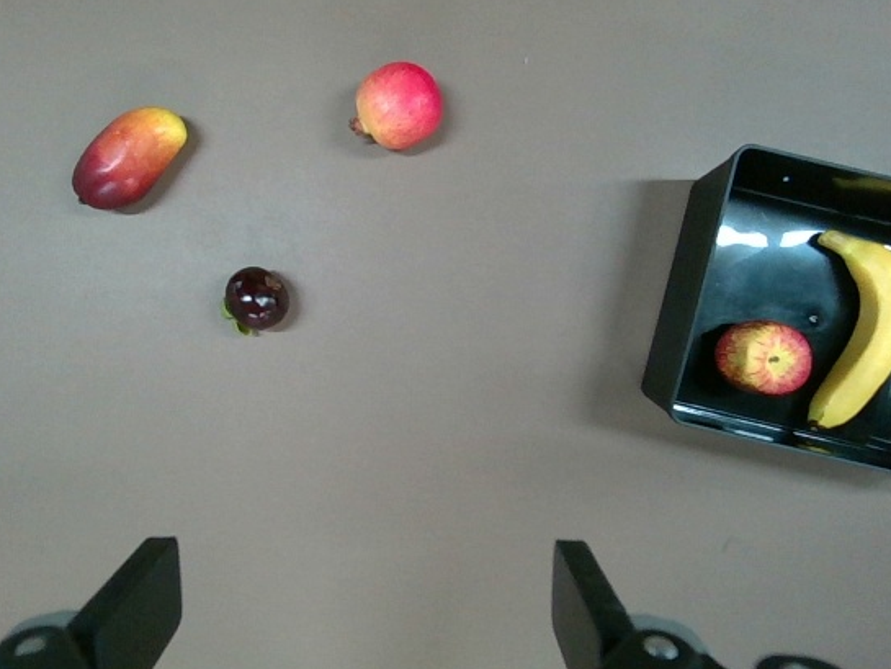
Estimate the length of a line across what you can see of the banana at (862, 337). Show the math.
Physical size ≈ 16.1 cm
Edges: (858, 411), (868, 242)
Size in pixels = √((868 - 858)² + (411 - 242)²) = 169 px
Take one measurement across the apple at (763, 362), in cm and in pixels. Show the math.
Physical size ≈ 6.8 cm
Edges: (763, 319), (763, 393)
Size in pixels = 393 - 319 = 74 px
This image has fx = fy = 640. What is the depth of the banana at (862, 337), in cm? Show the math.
Distance = focal length × physical size / size in pixels = 640 × 16.1 / 169 = 61.0 cm
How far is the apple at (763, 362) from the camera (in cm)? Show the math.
Distance = focal length × physical size / size in pixels = 640 × 6.8 / 74 = 58.8 cm
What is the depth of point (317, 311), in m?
0.640
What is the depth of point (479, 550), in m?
0.651
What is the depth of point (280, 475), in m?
0.652
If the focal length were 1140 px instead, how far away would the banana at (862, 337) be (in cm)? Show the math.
Distance = focal length × physical size / size in pixels = 1140 × 16.1 / 169 = 108.6 cm
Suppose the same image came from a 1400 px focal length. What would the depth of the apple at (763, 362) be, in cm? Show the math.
Distance = focal length × physical size / size in pixels = 1400 × 6.8 / 74 = 128.6 cm
